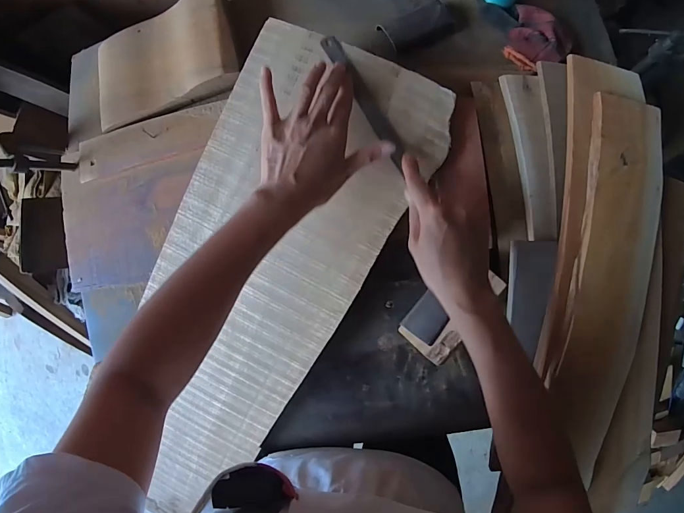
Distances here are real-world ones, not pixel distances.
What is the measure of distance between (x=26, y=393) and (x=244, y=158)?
1767 mm

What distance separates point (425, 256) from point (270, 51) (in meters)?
0.286

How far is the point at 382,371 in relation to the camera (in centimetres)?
51.9

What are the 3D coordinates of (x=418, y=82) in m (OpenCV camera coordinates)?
(0.084, -0.193, 0.412)

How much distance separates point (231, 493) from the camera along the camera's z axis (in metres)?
0.216

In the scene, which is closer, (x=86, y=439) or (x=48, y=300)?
(x=86, y=439)

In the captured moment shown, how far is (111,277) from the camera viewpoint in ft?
1.753

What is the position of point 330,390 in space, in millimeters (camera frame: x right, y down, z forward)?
(-16, 180, 526)

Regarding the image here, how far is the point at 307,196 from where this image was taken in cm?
37.3

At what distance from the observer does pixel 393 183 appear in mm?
437

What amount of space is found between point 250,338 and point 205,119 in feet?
0.966

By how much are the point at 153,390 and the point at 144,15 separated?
971mm

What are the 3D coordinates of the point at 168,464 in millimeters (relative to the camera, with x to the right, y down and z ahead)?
(-277, 325, 539)

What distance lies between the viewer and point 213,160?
17.65 inches

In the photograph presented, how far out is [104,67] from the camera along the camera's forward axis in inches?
19.56

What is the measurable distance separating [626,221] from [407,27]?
0.349 meters

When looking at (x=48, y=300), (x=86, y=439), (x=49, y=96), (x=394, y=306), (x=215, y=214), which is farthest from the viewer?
(x=48, y=300)

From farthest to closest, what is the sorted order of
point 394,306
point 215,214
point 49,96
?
point 49,96 > point 394,306 > point 215,214

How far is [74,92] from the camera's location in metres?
0.547

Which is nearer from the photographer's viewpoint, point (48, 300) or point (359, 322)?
point (359, 322)

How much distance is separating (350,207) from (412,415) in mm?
294

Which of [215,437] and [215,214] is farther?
[215,437]

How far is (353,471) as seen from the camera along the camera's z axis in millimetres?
399
